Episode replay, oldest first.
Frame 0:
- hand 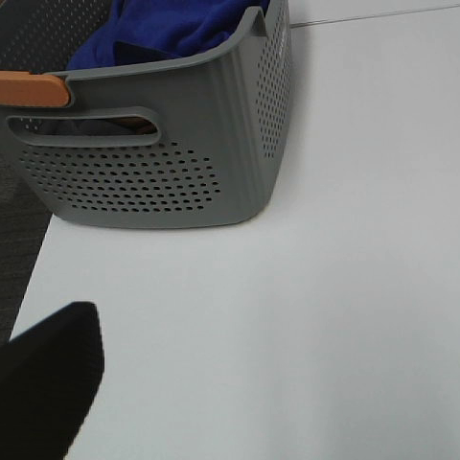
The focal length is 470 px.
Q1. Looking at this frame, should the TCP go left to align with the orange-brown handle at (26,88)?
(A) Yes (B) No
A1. A

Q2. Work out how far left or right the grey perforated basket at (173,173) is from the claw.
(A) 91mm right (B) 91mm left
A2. B

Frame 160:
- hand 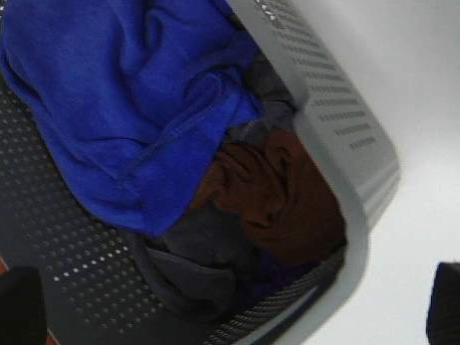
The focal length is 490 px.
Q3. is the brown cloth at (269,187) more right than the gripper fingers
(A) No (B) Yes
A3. B

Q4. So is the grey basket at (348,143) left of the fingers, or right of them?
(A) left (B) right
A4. B

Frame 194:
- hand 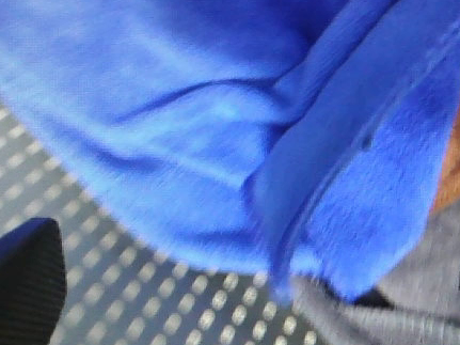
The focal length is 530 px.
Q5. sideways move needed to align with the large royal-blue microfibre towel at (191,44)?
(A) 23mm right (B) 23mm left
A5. B

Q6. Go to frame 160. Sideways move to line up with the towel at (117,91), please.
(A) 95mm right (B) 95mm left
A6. B

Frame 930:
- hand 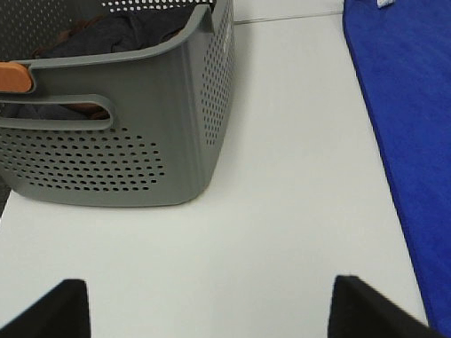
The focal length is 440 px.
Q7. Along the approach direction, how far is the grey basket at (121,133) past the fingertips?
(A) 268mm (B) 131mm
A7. A

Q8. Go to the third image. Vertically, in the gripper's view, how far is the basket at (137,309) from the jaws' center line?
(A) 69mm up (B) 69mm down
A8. B

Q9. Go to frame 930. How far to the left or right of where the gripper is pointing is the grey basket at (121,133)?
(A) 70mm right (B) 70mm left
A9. B

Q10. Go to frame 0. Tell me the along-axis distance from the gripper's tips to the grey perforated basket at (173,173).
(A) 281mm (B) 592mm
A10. A

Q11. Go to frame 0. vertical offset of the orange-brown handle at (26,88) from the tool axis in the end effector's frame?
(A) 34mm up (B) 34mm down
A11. A

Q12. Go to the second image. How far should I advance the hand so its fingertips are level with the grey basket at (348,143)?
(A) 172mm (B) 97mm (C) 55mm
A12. A

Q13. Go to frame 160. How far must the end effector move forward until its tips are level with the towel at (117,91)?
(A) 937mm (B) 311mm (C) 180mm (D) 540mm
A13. B

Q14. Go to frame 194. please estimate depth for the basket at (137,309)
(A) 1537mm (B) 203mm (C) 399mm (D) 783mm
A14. B

